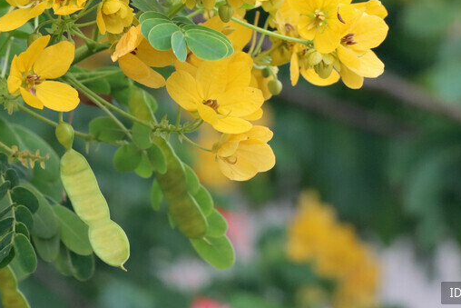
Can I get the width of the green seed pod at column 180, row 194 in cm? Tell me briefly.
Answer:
Looks like 1.2 cm.
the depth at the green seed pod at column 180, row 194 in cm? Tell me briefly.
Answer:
Depth: 56.9 cm.
